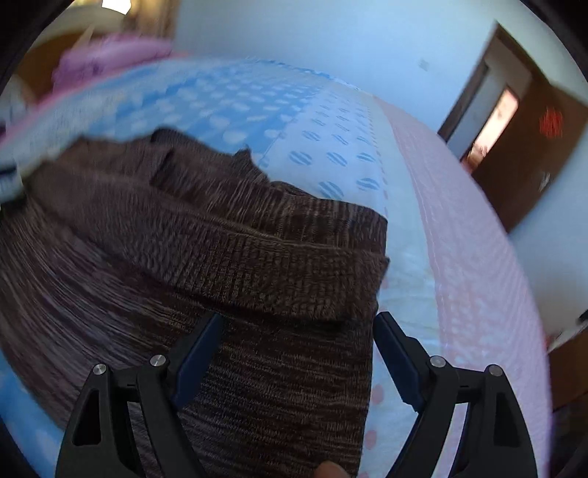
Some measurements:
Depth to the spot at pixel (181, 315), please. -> about 11.5 centimeters
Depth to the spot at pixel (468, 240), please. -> about 28.7 centimeters
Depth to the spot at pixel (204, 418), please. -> about 8.7 centimeters
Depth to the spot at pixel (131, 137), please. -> about 22.0 centimeters
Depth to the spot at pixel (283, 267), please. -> about 13.3 centimeters
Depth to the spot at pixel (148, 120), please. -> about 25.3 centimeters
